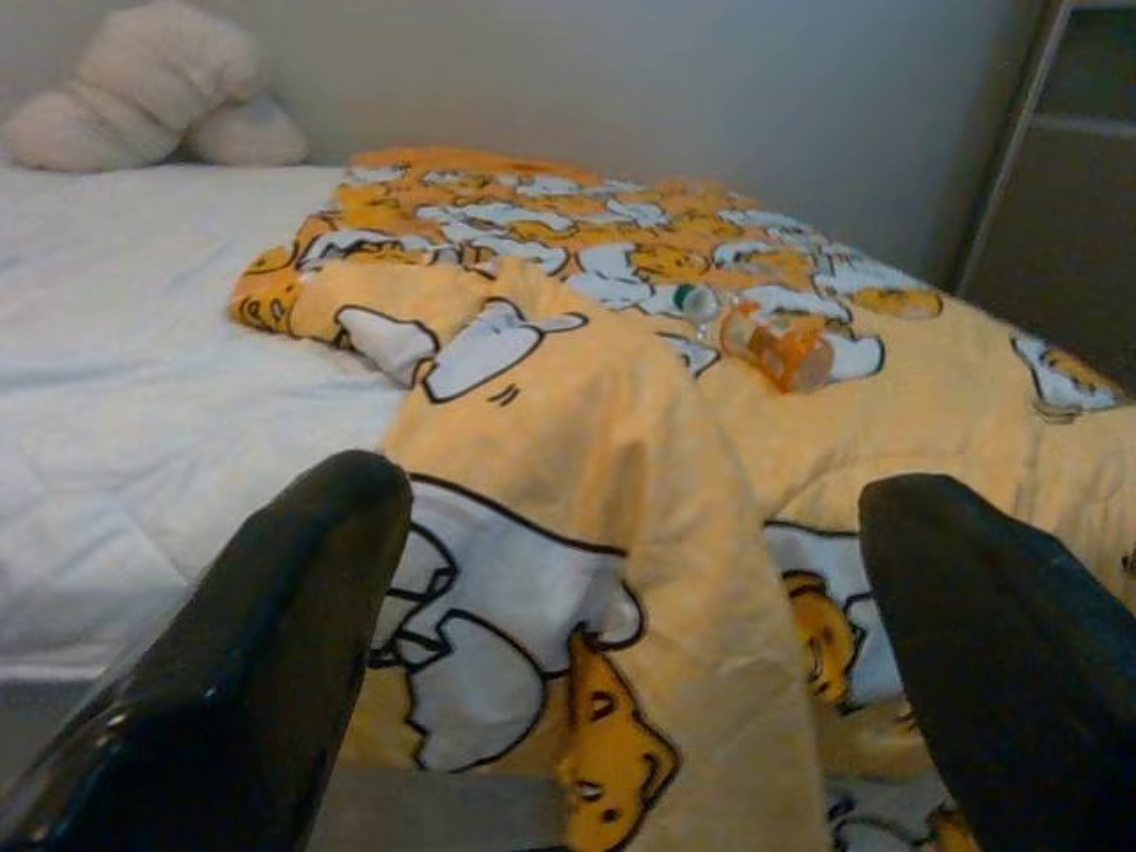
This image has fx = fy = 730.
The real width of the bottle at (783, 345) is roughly 6.2 cm.
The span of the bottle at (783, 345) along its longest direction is 10.5 cm.
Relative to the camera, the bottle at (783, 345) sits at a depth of 63.7 cm.
